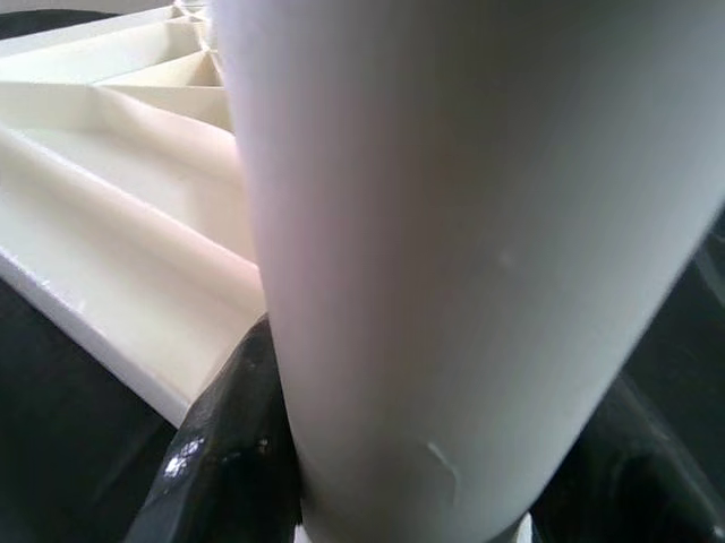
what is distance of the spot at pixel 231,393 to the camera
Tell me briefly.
It's 2.4 in away.

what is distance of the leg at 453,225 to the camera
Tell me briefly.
It's 1.8 in away.

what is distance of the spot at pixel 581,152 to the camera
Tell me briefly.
It's 1.6 in away.

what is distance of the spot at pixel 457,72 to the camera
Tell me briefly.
It's 1.5 in away.

